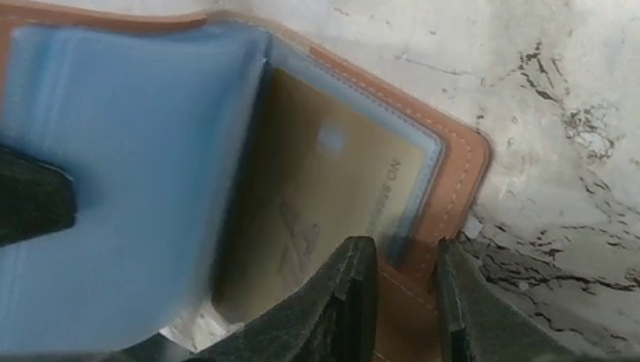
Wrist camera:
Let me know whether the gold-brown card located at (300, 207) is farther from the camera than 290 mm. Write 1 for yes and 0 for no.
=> 0
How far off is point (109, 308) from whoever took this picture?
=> The camera sees point (109, 308) at a depth of 169 mm.
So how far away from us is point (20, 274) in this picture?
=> Point (20, 274) appears at a camera distance of 154 mm.
